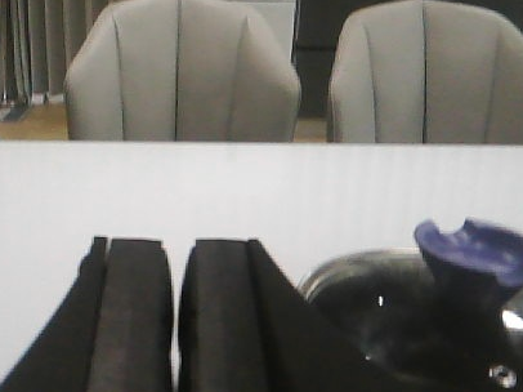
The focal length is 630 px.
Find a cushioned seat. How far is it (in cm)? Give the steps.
Location: (170, 66)
Opposite edges: (71, 65), (293, 67)
Span in the image = sqrt((293 - 71)^2 + (67 - 65)^2) = 222 px
True span: about 44.5 cm
Distance = focal length * true span / span in the image = 630 * 44.5 / 222 = 126.3 cm
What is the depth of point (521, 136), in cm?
126.6
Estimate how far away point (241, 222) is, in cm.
66.9
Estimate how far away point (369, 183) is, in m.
0.779
